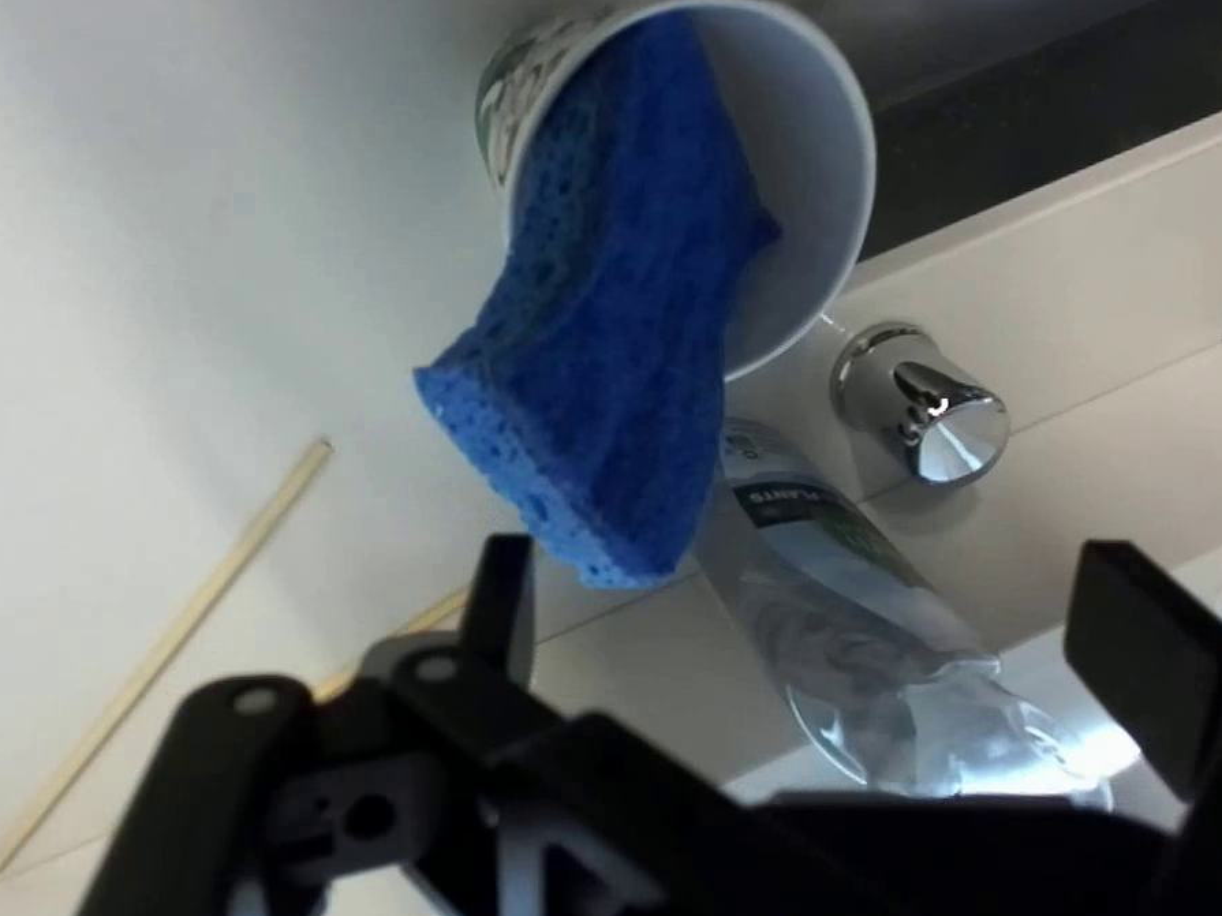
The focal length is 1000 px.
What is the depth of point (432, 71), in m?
0.295
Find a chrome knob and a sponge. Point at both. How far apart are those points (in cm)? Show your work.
Chrome knob: at (905, 395), depth ≈ 36.2 cm
Sponge: at (571, 392), depth ≈ 18.1 cm
Gap across the image ≈ 11.4 cm
Depth gap = 36.2 − 18.1 = 18.1 cm
Distance = √(gap across the image² + depth gap²) = √(11.4² + 18.1²) = 21.4 cm
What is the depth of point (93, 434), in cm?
31.8
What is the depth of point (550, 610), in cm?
40.9
